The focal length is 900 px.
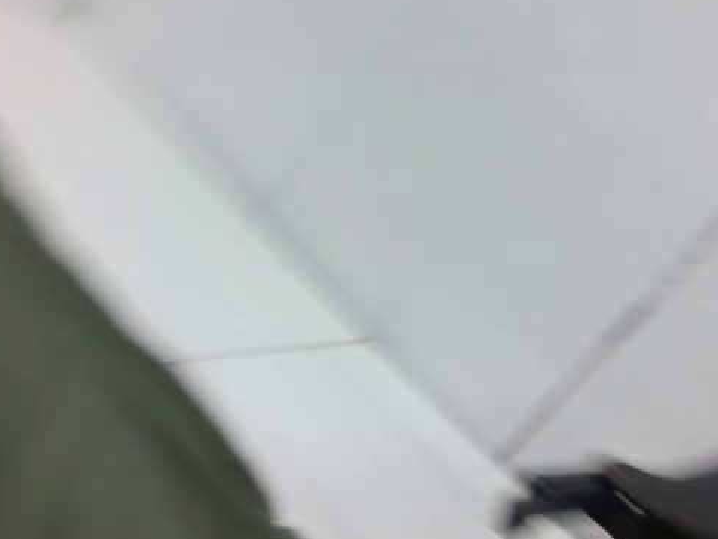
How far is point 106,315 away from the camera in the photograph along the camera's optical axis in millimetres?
585

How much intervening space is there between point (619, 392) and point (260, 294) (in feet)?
1.092

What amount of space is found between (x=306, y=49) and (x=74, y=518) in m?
0.648

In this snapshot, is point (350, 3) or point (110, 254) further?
point (350, 3)

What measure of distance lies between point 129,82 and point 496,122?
419 millimetres

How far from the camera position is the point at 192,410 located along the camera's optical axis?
21.99 inches

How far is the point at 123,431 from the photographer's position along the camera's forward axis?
1.640 feet

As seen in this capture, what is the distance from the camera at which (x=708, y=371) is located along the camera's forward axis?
0.803 metres

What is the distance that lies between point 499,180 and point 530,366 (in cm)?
17.9

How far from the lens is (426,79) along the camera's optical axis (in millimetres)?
909

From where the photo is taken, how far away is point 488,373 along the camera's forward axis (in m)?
0.879

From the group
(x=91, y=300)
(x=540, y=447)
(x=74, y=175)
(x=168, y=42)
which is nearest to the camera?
(x=91, y=300)

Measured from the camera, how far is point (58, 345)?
1.715 ft

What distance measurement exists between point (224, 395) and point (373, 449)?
0.471 ft

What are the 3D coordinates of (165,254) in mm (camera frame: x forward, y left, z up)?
(723, 156, 12)

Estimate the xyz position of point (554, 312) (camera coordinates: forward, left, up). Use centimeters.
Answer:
(85.5, -18.1, -4.0)

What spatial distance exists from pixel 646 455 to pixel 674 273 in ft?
0.529

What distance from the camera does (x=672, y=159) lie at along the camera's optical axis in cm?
81.6

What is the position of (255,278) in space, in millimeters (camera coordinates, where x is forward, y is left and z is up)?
(809, 93, -8)

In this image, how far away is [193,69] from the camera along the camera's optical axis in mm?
1019

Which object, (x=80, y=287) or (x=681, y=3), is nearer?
(x=80, y=287)

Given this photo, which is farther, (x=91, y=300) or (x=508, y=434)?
(x=508, y=434)

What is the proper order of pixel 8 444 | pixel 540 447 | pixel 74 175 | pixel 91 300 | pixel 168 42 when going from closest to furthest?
pixel 8 444 < pixel 91 300 < pixel 74 175 < pixel 540 447 < pixel 168 42
